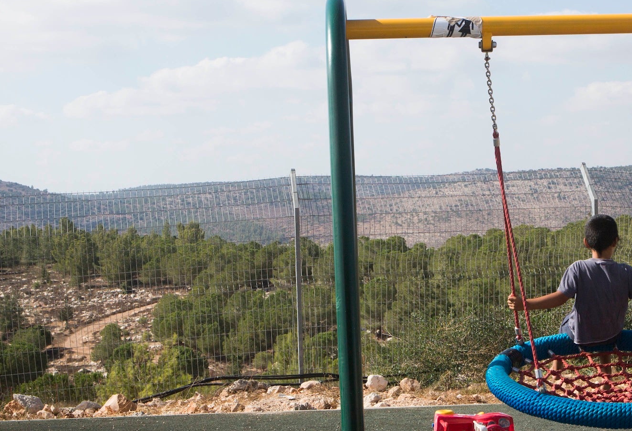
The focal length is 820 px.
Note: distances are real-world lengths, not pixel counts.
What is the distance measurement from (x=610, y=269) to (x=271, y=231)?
433 centimetres

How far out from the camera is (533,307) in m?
4.60

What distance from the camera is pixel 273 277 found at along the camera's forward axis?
8.40m

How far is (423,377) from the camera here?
7.85 meters

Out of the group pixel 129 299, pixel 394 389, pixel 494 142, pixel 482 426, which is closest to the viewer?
pixel 494 142

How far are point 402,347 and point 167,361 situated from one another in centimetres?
250

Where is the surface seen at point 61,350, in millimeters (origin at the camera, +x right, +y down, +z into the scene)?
(-2555, 1366, 8928)

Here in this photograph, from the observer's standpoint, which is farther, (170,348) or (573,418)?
(170,348)

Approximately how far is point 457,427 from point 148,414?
3.02 meters

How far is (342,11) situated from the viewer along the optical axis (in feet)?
12.2

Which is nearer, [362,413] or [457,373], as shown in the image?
[362,413]

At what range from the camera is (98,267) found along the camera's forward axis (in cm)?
874

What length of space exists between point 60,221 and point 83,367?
1642mm

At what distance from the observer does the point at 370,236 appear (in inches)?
336

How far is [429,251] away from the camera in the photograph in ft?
27.8

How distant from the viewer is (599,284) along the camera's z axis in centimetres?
461

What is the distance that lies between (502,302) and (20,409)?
467 cm

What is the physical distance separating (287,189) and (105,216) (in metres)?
1.90

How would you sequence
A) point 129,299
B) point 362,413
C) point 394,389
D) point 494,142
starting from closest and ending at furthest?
point 362,413
point 494,142
point 394,389
point 129,299

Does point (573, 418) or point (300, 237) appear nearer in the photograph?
point (573, 418)

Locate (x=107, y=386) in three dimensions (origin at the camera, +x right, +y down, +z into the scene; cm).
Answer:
(-214, 179, 914)

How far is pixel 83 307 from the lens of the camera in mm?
9057

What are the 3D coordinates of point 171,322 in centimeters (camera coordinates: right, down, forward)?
(-150, 112, 908)
